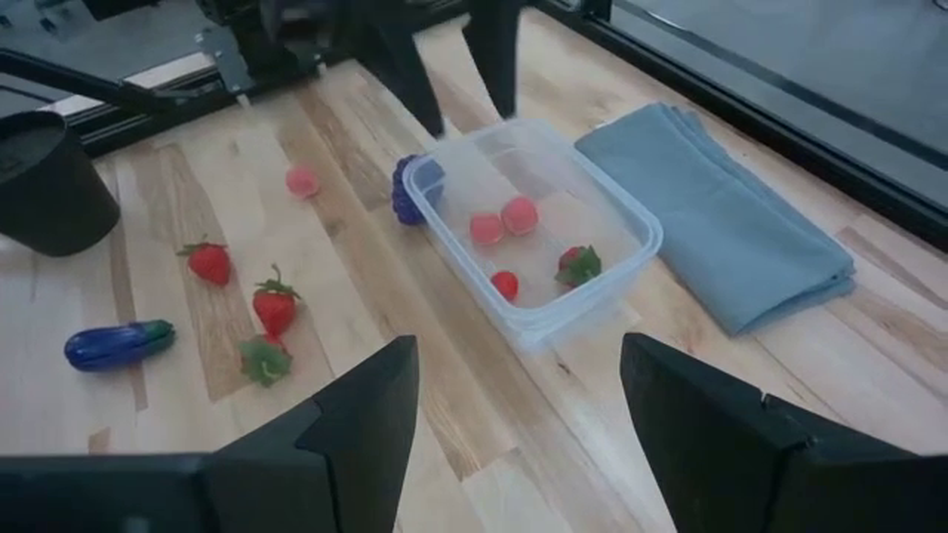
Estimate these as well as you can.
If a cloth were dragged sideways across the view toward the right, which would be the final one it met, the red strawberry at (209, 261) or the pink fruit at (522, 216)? the pink fruit
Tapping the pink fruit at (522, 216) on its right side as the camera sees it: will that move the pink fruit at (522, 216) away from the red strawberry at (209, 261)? no
